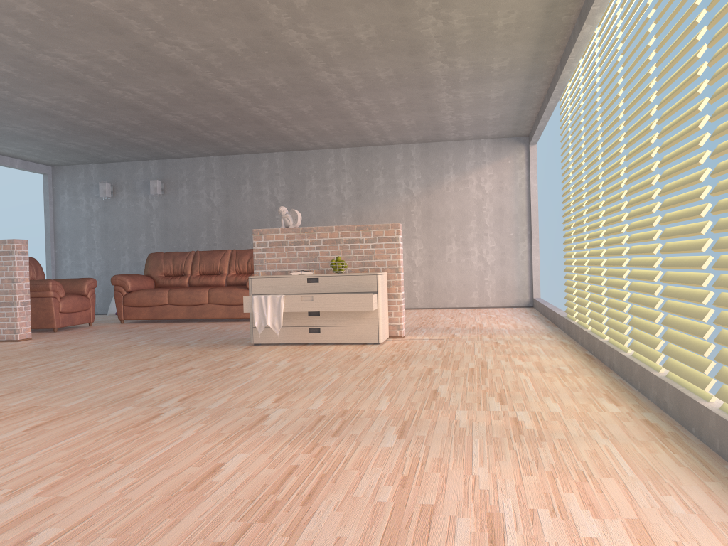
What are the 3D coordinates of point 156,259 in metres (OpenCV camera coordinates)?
(-2.98, -0.19, 9.07)

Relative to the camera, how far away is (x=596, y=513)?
1678mm

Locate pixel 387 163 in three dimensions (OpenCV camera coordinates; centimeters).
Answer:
(35, -164, 946)

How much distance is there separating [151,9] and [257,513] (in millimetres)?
3740

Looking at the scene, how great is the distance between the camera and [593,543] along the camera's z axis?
59.1 inches

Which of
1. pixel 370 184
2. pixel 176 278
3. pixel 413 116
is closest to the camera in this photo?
pixel 413 116

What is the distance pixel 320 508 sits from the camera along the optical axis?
1.77m

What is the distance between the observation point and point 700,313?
2372 millimetres

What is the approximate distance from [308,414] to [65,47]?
3.83 metres

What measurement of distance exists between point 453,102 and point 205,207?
467 centimetres

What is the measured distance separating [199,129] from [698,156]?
6680mm

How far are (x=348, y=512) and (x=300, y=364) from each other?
2709 mm

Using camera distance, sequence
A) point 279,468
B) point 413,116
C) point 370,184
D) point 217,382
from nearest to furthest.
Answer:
1. point 279,468
2. point 217,382
3. point 413,116
4. point 370,184

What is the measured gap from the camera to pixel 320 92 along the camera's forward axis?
21.2ft

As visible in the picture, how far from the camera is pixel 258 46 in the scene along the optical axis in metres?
5.09

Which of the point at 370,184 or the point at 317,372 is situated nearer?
the point at 317,372

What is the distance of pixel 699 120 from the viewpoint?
2.35 metres

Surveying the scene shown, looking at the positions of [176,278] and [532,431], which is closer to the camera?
[532,431]

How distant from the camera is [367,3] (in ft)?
14.1

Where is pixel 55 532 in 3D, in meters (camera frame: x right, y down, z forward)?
(-0.81, 0.68, 1.66)

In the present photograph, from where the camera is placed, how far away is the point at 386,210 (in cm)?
947

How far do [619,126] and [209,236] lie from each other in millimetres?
7483

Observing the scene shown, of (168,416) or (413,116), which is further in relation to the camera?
(413,116)
